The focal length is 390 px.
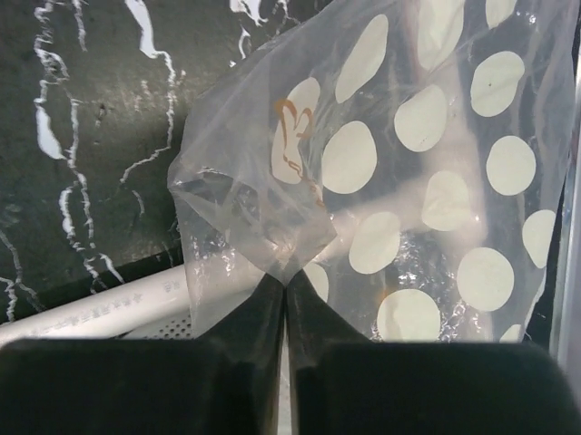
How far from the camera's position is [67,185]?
8.30 inches

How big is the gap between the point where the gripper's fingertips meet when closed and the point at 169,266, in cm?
11.2

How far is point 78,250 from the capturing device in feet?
0.720

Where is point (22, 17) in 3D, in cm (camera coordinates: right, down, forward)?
(-13.0, -9.7, 18.9)

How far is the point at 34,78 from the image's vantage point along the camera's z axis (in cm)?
19.6

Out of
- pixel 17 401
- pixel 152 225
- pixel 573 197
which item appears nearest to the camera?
pixel 17 401

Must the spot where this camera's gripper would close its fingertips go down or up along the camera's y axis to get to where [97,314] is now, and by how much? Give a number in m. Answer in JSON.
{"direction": "down", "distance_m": 0.030}

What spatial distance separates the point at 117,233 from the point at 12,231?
0.173ft

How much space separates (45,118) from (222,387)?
0.696ft

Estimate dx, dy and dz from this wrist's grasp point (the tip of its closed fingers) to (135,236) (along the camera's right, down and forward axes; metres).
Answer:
(-0.087, -0.009, 0.077)

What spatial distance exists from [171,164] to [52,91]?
0.068m

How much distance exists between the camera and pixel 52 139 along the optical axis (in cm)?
20.4

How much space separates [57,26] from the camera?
194 millimetres

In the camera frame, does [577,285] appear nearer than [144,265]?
No

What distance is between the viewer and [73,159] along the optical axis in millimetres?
209

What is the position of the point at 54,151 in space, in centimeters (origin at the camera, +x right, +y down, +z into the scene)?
(-12.4, -3.5, 20.6)

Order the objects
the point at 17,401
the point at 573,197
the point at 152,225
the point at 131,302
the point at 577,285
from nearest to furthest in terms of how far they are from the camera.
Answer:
the point at 17,401 < the point at 131,302 < the point at 152,225 < the point at 573,197 < the point at 577,285

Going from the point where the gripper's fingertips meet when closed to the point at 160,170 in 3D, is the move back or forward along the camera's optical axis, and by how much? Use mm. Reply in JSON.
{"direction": "forward", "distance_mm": 73}

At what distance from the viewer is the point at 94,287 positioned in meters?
0.227

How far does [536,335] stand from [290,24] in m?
0.321

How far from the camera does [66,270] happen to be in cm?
22.0

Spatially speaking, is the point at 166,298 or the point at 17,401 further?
the point at 166,298

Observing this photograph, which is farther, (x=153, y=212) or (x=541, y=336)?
(x=541, y=336)

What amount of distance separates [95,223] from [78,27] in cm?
10.1

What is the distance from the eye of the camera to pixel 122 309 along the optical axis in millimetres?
206

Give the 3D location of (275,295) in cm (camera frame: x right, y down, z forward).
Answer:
(-0.4, 2.2, 11.0)

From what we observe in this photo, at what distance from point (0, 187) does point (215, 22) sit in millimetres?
143
